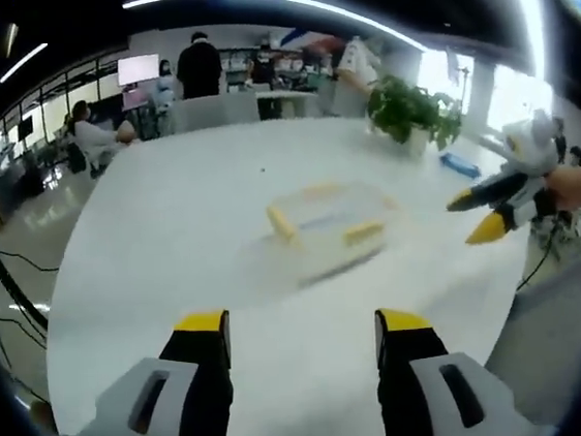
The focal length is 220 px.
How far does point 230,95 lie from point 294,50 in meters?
4.578

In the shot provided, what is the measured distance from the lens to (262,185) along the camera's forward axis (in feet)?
1.562

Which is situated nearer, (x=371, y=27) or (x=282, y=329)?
(x=282, y=329)

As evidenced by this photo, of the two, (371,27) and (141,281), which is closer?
(141,281)

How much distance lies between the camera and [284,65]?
13.847ft

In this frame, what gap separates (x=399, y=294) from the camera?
248 millimetres

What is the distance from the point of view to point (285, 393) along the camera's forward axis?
0.158 metres

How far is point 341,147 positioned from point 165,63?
453.8 centimetres

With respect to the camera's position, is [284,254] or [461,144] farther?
[461,144]

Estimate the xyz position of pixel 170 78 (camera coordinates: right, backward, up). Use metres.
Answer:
(-2.477, -3.235, 2.761)

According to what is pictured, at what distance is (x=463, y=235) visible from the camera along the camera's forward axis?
0.341 meters

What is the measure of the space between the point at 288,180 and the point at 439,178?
0.483 m

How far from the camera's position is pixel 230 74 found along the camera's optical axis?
12.959ft

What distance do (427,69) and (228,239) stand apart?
6029 mm

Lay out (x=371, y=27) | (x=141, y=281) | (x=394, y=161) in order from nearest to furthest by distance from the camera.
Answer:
(x=141, y=281), (x=394, y=161), (x=371, y=27)

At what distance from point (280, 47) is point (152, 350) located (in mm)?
5699

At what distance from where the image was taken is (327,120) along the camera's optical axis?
117.7 cm

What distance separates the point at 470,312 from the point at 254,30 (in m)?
5.613

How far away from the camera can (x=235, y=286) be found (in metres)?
0.261

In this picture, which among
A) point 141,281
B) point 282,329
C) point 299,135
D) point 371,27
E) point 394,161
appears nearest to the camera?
point 282,329

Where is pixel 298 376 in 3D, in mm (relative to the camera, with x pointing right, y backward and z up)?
(5, -172, -155)

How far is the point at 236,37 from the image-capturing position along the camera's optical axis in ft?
11.478

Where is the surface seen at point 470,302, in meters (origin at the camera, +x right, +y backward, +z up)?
(0.257, -0.218, -0.127)
